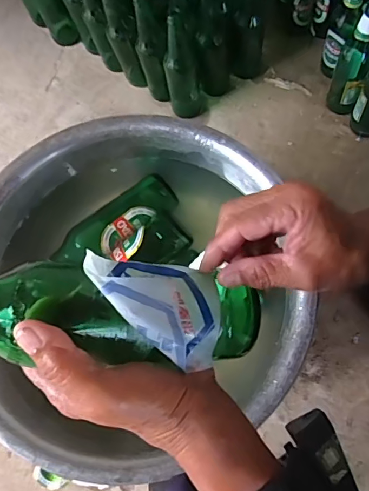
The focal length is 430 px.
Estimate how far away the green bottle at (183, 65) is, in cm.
86.3
